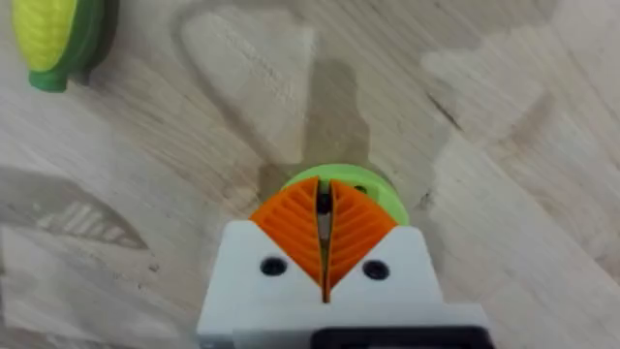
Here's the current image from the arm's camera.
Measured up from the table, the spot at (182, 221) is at 0 cm.
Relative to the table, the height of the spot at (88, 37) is 2 cm.
